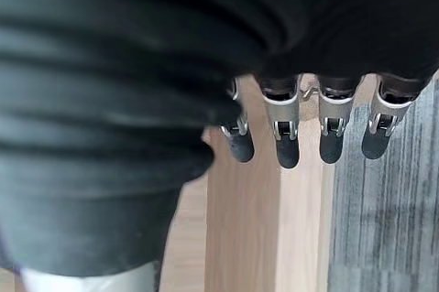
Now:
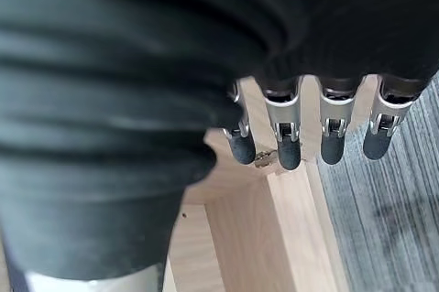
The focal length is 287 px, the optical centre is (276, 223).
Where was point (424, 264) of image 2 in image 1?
[409, 256]
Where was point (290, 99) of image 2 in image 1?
on the gripper
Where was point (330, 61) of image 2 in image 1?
on the gripper
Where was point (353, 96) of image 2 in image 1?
on the gripper
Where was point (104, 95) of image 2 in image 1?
on the gripper
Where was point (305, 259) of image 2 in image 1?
[295, 219]
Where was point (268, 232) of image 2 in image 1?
[267, 182]
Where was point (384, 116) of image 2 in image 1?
on the gripper
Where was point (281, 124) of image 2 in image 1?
on the gripper
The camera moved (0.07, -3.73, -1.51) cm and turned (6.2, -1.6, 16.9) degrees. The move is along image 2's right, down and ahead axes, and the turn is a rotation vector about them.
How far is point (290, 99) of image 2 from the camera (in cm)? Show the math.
In image 1: it moves with the camera, so can't triangulate
Depth by eye ≈ 12.3 cm
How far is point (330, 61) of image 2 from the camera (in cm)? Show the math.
In image 1: it moves with the camera, so can't triangulate
Depth by eye ≈ 7.4 cm
